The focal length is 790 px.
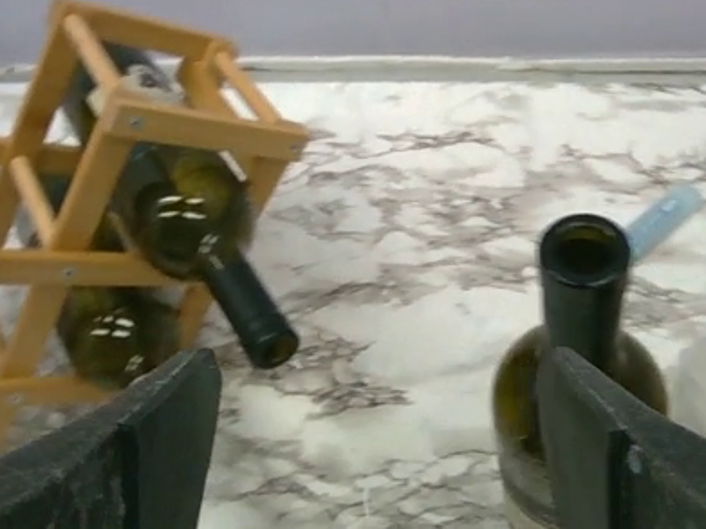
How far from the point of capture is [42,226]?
1.596ft

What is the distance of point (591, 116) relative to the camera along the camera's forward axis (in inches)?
26.29

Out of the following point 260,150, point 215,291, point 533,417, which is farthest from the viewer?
point 260,150

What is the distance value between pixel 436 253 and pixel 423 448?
16.2 centimetres

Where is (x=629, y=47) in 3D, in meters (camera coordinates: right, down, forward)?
(0.253, -0.198, 0.699)

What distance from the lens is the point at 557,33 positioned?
0.705 m

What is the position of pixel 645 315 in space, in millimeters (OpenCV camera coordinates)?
(209, 36, 545)

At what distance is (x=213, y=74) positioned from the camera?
551 millimetres

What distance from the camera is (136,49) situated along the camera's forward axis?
54.7 cm

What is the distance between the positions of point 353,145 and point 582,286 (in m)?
0.489

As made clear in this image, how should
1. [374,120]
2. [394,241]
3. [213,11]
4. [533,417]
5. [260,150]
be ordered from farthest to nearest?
[213,11], [374,120], [394,241], [260,150], [533,417]

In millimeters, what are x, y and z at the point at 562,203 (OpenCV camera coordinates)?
(168, -49, 618)

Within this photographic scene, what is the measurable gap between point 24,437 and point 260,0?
43.8 cm

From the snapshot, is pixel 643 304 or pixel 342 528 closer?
pixel 342 528

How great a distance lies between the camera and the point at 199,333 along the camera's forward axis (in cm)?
56.6

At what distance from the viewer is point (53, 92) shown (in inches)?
20.19

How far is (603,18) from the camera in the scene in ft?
2.231

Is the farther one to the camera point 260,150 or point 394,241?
point 394,241

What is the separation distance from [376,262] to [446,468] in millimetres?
180

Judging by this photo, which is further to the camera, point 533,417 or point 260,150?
point 260,150

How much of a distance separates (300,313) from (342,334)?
41 mm

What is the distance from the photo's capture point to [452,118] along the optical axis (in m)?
0.700

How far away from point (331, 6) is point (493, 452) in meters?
0.444
